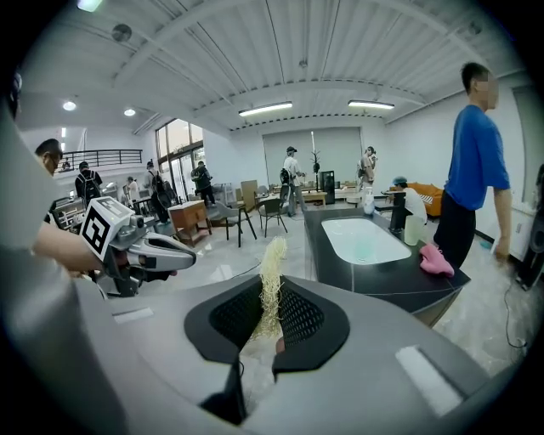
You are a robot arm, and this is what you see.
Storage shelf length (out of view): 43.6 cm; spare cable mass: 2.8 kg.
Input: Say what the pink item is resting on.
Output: The pink item is on the dark countertop, next to the white sink basin.
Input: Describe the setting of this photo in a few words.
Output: A large, bright indoor workspace
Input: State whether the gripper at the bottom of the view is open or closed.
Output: The gripper is partly closed, with its black jaws around a pale, stringy item.
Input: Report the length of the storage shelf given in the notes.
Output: 43.6 cm
Input: How far from the camera would you say the spot near <269, 280> is? Tell me briefly.
Output: It's 0.09 m away.
